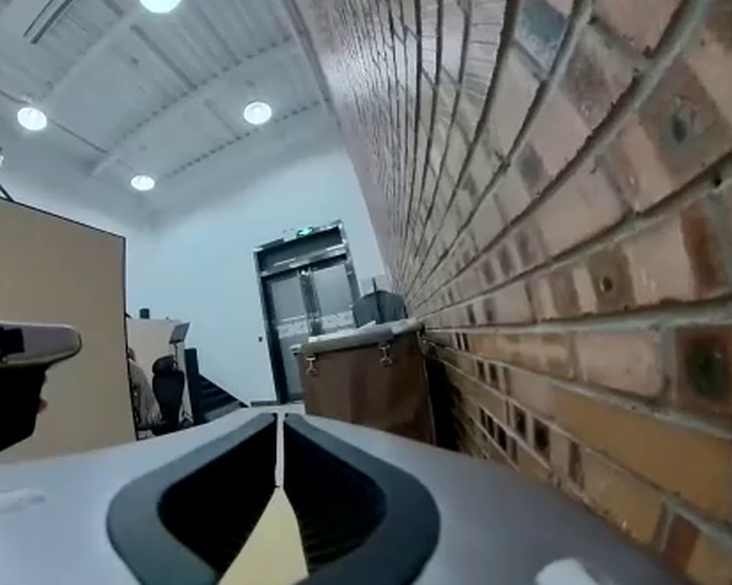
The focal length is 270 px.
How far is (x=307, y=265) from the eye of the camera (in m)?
4.927

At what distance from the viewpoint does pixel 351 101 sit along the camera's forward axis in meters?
1.424

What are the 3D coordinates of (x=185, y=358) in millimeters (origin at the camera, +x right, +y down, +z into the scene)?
(-2696, 1076, 3390)

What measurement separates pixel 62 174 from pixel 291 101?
5036 mm

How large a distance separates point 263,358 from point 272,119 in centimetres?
515.4

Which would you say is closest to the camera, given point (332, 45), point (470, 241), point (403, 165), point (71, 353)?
point (71, 353)

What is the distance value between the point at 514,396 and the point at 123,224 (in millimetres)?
6955

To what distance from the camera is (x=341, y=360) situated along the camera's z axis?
786 mm

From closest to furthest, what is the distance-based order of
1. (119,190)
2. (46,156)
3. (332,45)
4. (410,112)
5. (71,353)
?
(71,353) < (410,112) < (332,45) < (46,156) < (119,190)

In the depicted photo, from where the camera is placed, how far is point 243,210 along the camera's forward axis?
16.499ft

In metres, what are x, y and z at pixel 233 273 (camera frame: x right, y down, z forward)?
(-2.645, -0.374, 4.893)

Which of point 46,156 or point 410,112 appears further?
point 46,156

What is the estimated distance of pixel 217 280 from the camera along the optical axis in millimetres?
4884

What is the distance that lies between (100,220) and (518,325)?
6640mm

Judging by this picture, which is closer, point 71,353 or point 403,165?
point 71,353

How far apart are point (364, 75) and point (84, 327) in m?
1.564

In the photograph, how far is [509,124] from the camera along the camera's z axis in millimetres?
250

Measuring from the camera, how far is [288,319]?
4850 mm

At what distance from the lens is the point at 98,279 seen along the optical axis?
0.857 meters

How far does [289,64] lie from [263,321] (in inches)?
192.69

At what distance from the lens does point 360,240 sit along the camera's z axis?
15.861 feet

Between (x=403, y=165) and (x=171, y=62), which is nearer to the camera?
(x=403, y=165)

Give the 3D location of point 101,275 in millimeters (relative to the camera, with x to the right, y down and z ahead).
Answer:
(-1260, -75, 882)
